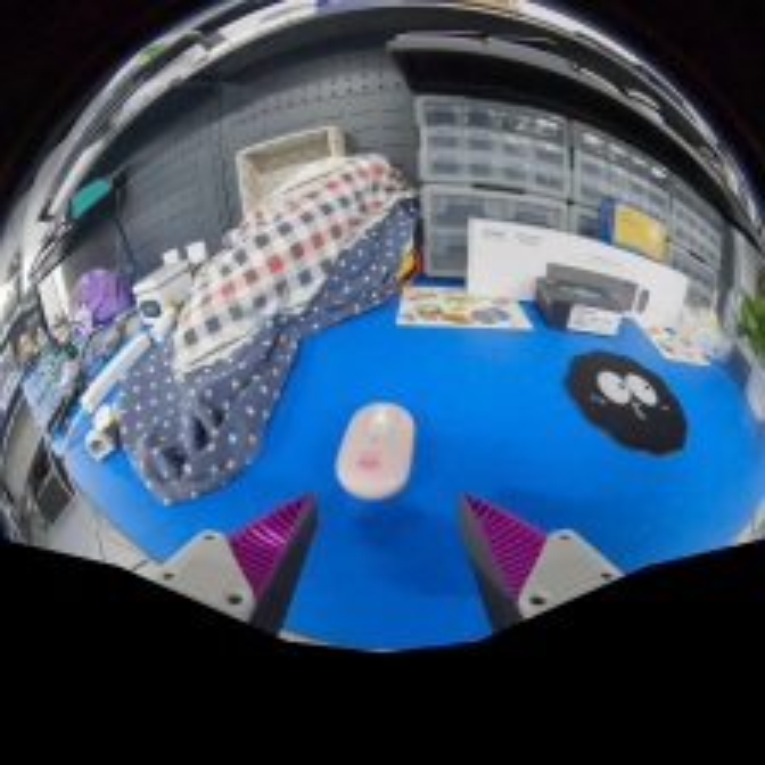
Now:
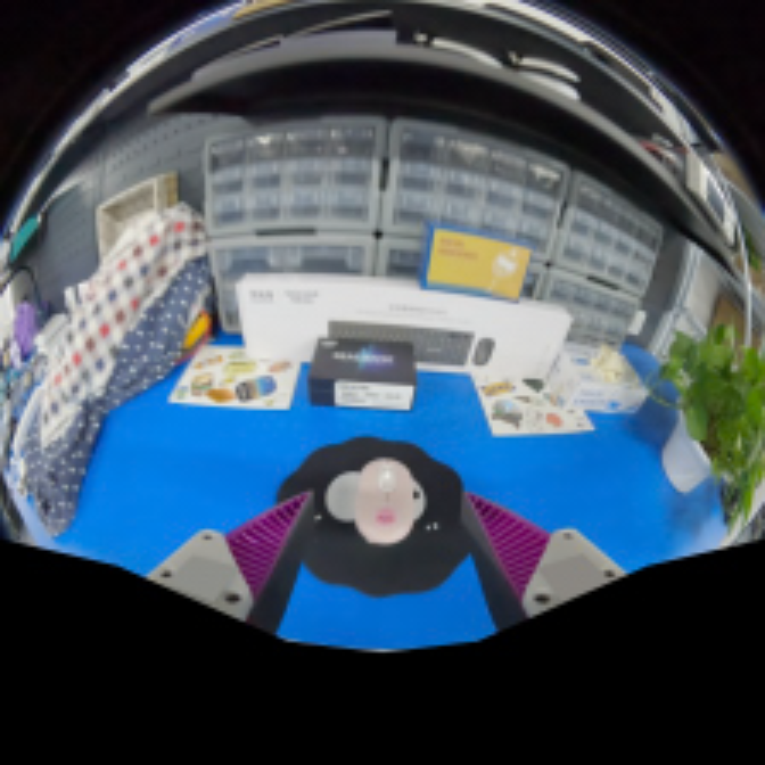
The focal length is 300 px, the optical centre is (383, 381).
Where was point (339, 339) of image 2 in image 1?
[556, 279]
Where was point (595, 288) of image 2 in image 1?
[693, 261]
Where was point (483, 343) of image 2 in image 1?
[643, 293]
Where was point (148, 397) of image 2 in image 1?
[363, 321]
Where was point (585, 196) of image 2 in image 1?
[680, 191]
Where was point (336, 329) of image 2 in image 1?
[552, 270]
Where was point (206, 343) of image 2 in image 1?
[410, 282]
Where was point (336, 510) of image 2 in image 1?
[613, 397]
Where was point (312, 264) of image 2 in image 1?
[522, 218]
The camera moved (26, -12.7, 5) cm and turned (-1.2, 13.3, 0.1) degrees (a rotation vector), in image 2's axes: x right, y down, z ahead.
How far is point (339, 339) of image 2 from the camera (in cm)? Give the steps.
Same point in image 1: (556, 279)
Lens distortion: too large to triangulate
Depth by eye: about 45.1 cm
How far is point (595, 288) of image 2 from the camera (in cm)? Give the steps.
Same point in image 1: (693, 261)
Lens distortion: too large to triangulate
Depth by eye: about 44.6 cm
